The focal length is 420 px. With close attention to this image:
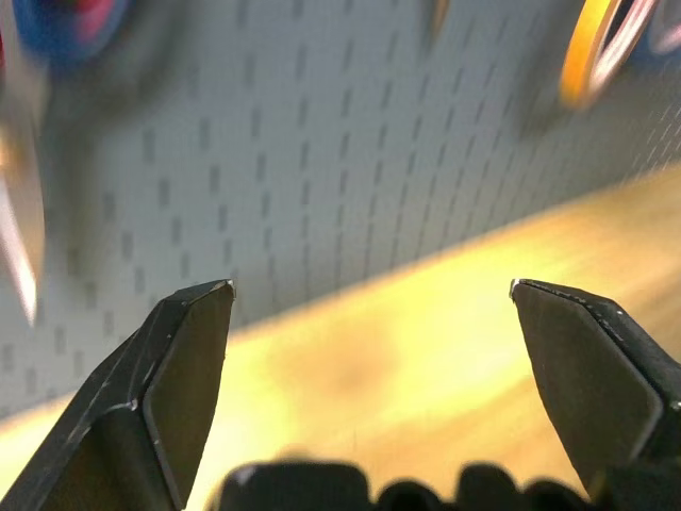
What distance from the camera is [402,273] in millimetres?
332

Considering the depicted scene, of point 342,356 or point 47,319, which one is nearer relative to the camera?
point 47,319

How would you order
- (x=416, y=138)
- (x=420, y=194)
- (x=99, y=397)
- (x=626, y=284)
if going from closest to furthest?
(x=99, y=397), (x=416, y=138), (x=420, y=194), (x=626, y=284)

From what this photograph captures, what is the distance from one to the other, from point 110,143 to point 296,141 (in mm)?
84

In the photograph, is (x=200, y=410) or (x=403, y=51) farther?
(x=403, y=51)

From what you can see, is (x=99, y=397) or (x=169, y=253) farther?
(x=169, y=253)

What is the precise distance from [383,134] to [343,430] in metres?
0.173

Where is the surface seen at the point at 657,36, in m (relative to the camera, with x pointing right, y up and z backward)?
(0.223, 0.156, -0.291)

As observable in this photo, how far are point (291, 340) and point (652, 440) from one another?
0.239m

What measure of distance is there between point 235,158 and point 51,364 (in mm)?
162

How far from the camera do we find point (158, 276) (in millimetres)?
228

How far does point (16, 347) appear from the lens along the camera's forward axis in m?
0.218

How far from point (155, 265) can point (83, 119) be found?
0.280ft

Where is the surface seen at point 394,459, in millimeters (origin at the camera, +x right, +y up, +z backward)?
(30, -114, -235)

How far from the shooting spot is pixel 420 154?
0.261 metres

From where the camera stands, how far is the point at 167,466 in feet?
0.220

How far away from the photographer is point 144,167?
0.604 ft

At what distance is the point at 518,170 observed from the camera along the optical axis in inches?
12.82

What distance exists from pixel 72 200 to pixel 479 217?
0.920 feet

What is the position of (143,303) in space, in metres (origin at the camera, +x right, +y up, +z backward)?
(-0.111, -0.026, -0.236)

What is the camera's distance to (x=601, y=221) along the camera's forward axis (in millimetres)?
386

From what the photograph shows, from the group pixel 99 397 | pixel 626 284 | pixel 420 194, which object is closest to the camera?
pixel 99 397

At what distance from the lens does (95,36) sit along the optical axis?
13.1cm
